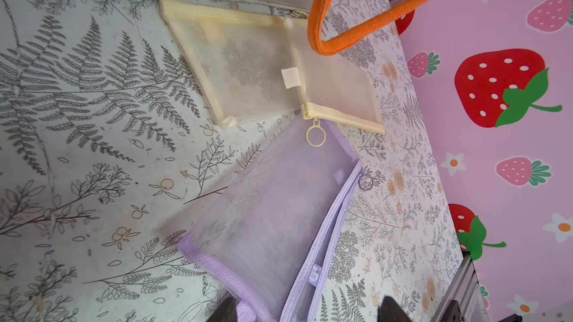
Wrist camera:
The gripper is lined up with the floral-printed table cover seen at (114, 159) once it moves 0.14m to the left and 0.02m up.
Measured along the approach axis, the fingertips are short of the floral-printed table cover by 0.09m.
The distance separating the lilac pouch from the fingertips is 0.14m.
